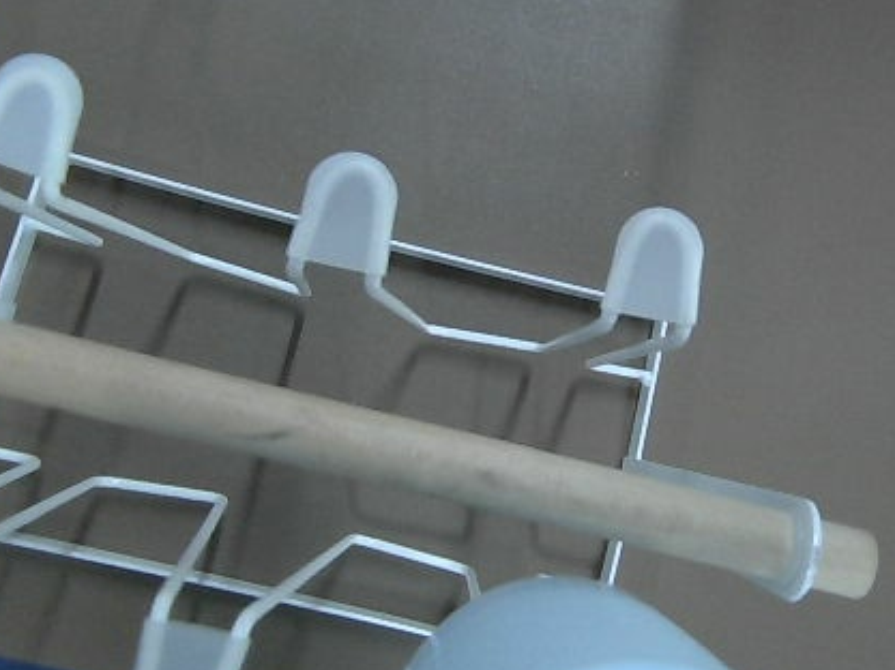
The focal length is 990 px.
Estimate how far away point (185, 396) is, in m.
0.183
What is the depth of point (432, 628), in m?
0.342
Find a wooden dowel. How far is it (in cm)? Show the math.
Location: (108, 383)
Opposite edges: (302, 467), (319, 398)
Apparent size = √((319 - 302)² + (467 - 398)²) = 71 px
Real size ≈ 1.3 cm
Depth = focal length · real size / apparent size = 990 · 1.3 / 71 = 18.1 cm
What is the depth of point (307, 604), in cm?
33.8
